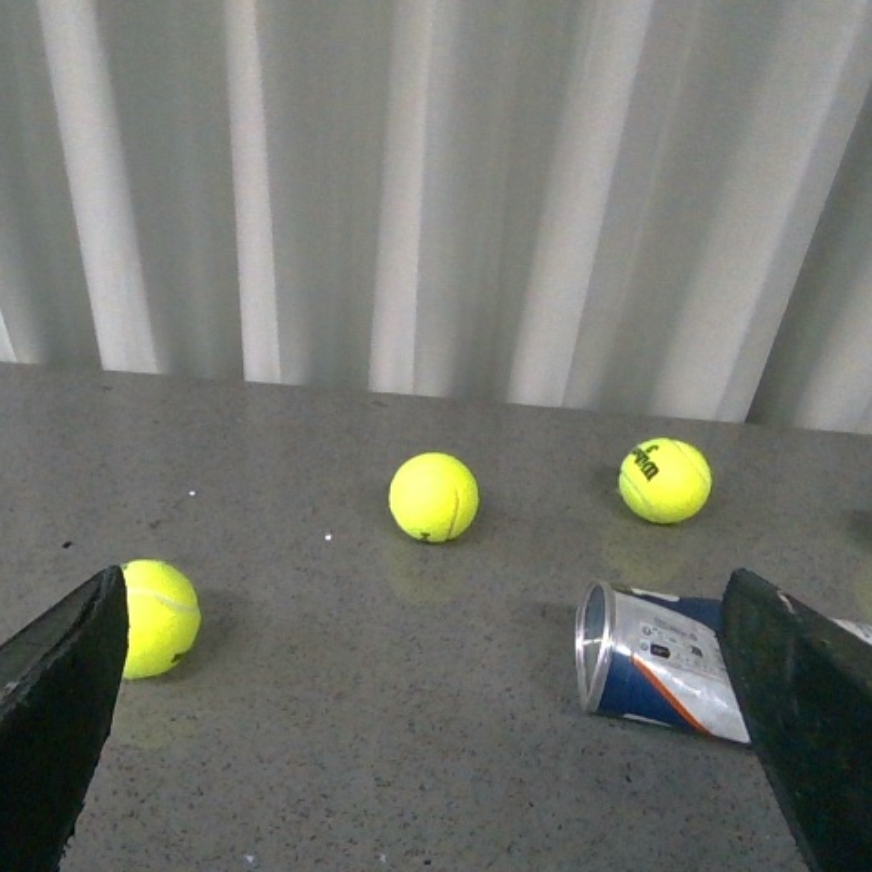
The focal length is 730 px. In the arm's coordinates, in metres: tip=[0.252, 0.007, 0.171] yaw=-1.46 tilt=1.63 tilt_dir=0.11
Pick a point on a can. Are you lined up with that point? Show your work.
Can: pixel (662, 663)
Going straight down, the gripper lands: below the picture
Gap right in the picture ~ 0.168 m
Gap up in the picture ~ 0.221 m
Picture right, in the arm's axes = (cos(yaw), sin(yaw)) = (cos(-1.46), sin(-1.46)) = (0.111, -0.994)
Picture up, in the arm's axes = (-sin(yaw), cos(yaw)) = (0.994, 0.111)
Move = gap right * picture right + gap up * picture up = 0.168 * (0.111, -0.994) + 0.221 * (0.994, 0.111) = (0.238, -0.142) m
Target = tip + move = (0.252, 0.007) + (0.238, -0.142) = (0.490, -0.135) m
Distance to move = sqrt(0.238**2 + (-0.142)**2) = 0.277 m
Lined up (within 0.02 m)? 0.277 >= 0.02, so no
